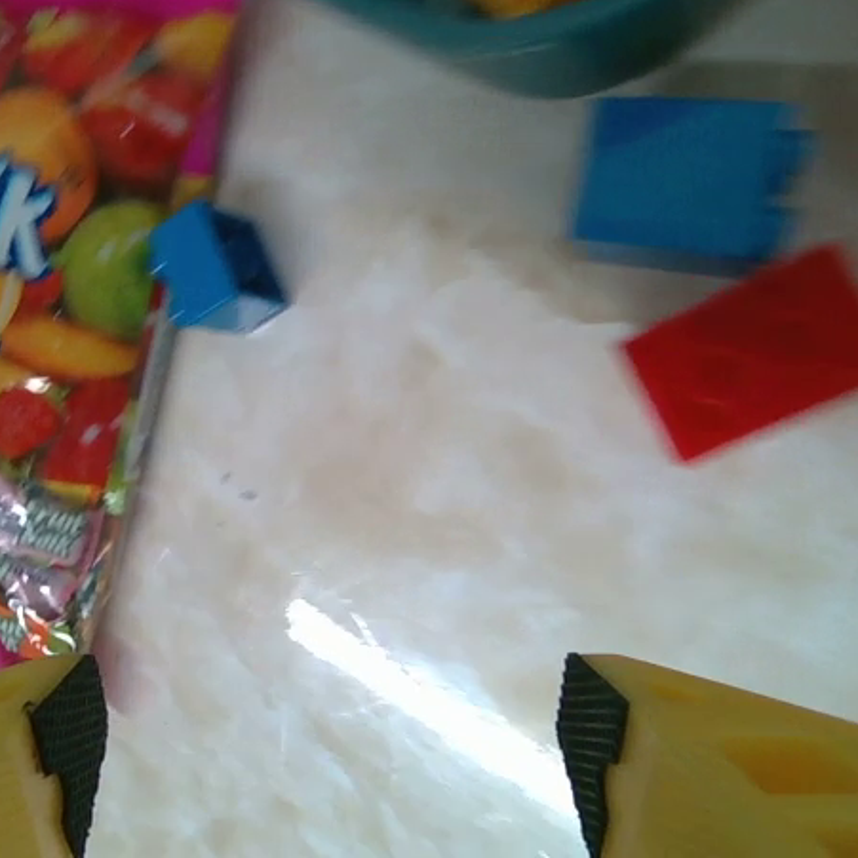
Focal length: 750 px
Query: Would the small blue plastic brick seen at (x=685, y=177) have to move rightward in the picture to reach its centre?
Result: no
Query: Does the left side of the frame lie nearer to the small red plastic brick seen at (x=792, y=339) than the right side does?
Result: no
